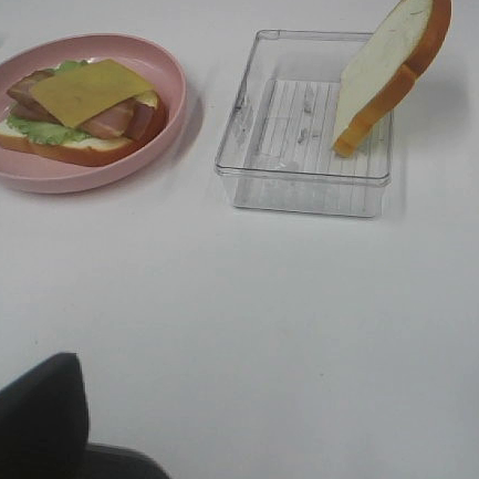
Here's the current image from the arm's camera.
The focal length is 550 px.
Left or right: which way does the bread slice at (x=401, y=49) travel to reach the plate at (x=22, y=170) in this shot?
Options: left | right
left
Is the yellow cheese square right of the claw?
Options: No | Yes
No
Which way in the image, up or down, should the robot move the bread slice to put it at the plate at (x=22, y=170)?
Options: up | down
down
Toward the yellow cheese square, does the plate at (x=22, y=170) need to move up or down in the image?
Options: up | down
up
